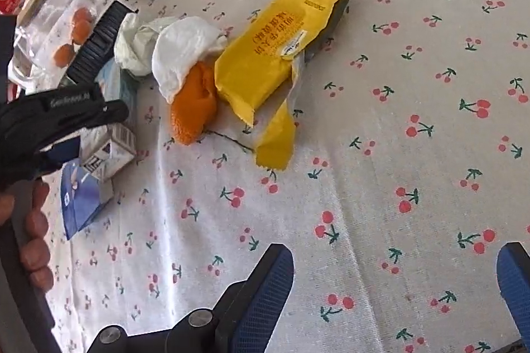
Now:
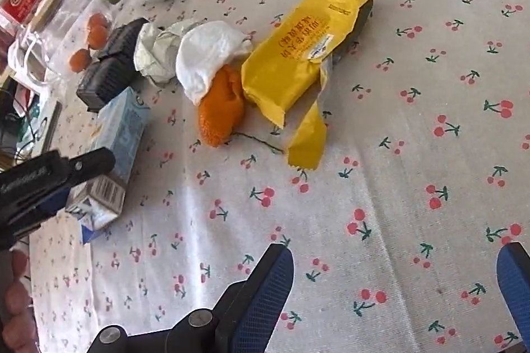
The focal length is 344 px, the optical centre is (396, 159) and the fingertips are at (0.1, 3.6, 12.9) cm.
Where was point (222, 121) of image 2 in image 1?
[194, 119]
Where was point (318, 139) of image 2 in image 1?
[287, 138]
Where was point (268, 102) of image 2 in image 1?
[239, 100]
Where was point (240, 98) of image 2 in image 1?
[213, 96]
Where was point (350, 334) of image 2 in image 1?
[317, 340]
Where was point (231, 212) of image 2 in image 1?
[202, 212]
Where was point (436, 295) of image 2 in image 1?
[405, 302]
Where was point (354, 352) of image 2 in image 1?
out of view
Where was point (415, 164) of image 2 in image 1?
[386, 165]
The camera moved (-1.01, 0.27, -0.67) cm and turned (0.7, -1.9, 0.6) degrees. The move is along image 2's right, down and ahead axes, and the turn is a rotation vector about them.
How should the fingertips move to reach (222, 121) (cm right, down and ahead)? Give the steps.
Same point in image 1: (194, 119)
Lens distortion: too large to triangulate
Depth by eye ≈ 20.5 cm
Right of the camera ≈ -11.4 cm
Down from the camera ≈ -2.5 cm
Offset = (right, down, depth) - fingertips = (-11.4, -2.5, 20.5) - (0.1, 3.6, 12.9) = (-11.5, -6.1, 7.6) cm
If I closed now, would that point be between the fingertips? no
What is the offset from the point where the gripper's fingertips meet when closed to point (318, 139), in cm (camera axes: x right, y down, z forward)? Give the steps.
Same point in image 1: (287, 138)
Lens distortion: too large to triangulate
Depth by eye ≈ 19.3 cm
Right of the camera = (x - centre x) * depth / focal length = (318 - 396) * 19.3 / 344 = -4.4 cm
Down from the camera = (y - centre y) * depth / focal length = (139 - 159) * 19.3 / 344 = -1.1 cm
Offset = (right, down, depth) - fingertips = (-4.4, -1.1, 19.3) - (0.1, 3.6, 12.9) = (-4.5, -4.7, 6.4) cm
If I closed now, would that point be between the fingertips? no
